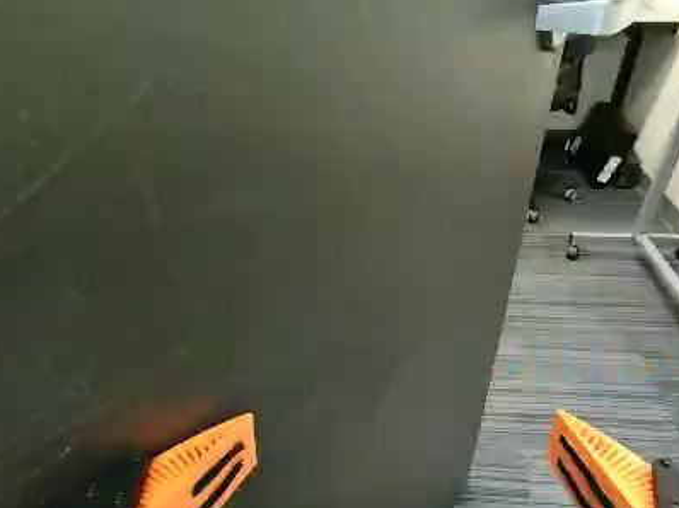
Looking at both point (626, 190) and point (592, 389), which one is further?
point (626, 190)

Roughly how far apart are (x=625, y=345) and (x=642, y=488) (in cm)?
149.6

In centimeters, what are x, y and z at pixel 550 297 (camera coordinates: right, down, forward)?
(83.9, 16.7, 153.9)

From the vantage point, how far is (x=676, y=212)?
72.92 inches

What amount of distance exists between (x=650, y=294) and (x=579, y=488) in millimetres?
1781

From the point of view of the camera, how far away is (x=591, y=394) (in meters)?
1.126

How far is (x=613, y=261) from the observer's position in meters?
1.688

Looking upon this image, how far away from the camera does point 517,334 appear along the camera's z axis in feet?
4.534

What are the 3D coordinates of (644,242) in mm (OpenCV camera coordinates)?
(1249, -55, 1574)

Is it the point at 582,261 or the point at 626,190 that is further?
the point at 626,190

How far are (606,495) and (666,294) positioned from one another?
5.987 ft

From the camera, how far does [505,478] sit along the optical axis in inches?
36.96

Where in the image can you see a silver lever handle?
[584,9]

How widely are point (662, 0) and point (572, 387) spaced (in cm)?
228.5

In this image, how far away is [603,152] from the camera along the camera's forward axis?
91.30 inches

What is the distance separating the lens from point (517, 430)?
1054mm

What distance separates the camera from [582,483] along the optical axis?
128mm
